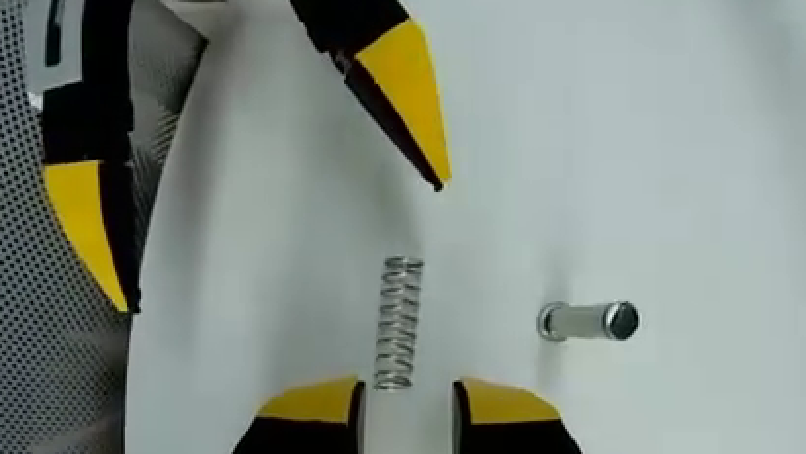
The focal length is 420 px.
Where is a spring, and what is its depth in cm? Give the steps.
Position in the image: (398, 316)
Endpoints: (391, 390), (403, 257)
Span in the image = sqrt((403 - 391)^2 + (390 - 257)^2) = 134 px
Actual span: about 5.4 cm
Depth = focal length * actual span / span in the image = 420 * 5.4 / 134 = 16.9 cm
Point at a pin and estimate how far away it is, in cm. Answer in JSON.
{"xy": [591, 319], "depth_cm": 11.6}
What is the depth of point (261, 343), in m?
0.160
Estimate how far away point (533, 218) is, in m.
0.174
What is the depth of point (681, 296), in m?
0.162
